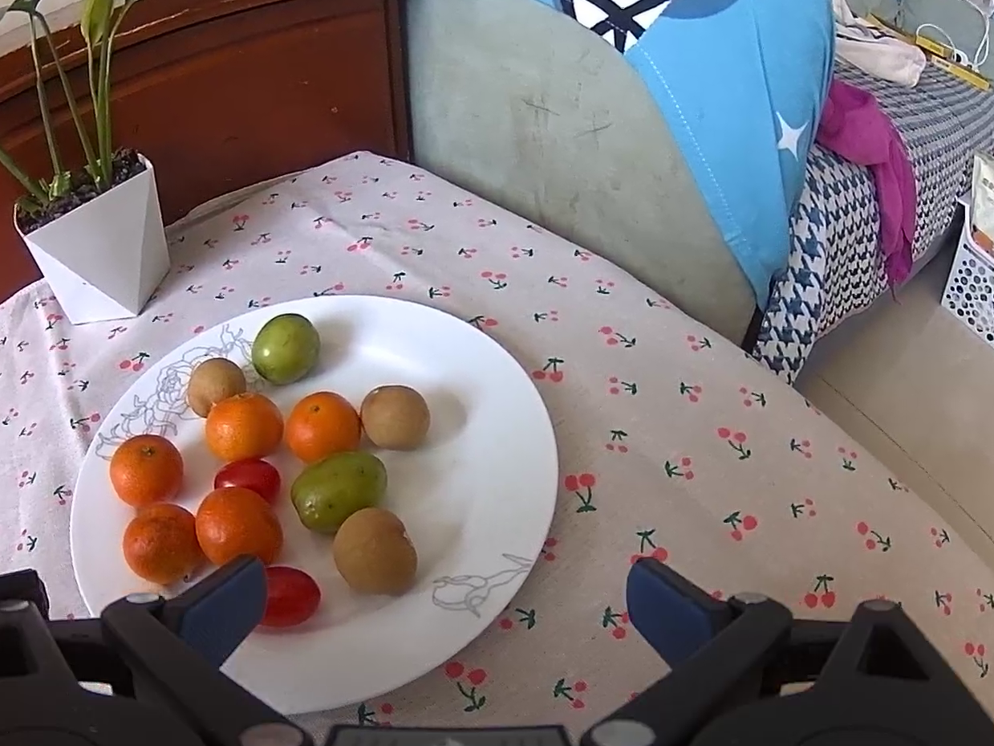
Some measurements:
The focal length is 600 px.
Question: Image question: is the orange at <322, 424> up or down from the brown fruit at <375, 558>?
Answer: up

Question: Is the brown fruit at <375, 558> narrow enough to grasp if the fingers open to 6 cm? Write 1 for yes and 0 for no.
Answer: 1

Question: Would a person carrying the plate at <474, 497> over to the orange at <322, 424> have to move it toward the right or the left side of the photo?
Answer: left

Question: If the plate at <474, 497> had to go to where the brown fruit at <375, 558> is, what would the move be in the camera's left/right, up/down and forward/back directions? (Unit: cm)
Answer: 3.3 cm to the left, 1.6 cm down, 3.4 cm back

